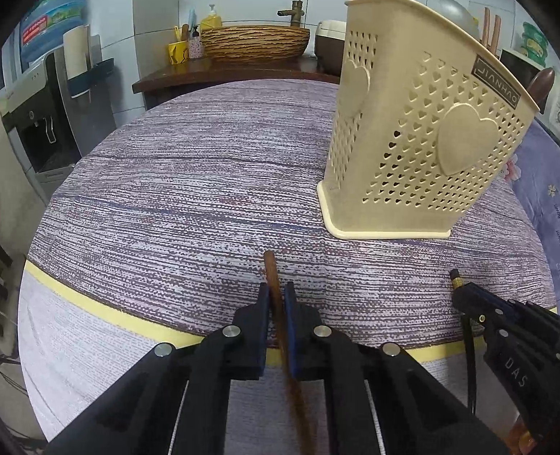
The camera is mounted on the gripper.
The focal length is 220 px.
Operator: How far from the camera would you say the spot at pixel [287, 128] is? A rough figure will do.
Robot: 0.26 meters
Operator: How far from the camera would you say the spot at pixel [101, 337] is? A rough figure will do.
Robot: 0.10 meters
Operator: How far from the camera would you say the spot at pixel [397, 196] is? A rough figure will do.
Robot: 0.13 meters
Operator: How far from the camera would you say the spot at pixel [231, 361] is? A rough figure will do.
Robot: 0.06 meters
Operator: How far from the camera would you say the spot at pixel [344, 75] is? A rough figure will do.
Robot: 0.11 meters
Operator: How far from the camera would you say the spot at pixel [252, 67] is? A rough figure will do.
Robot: 0.53 meters
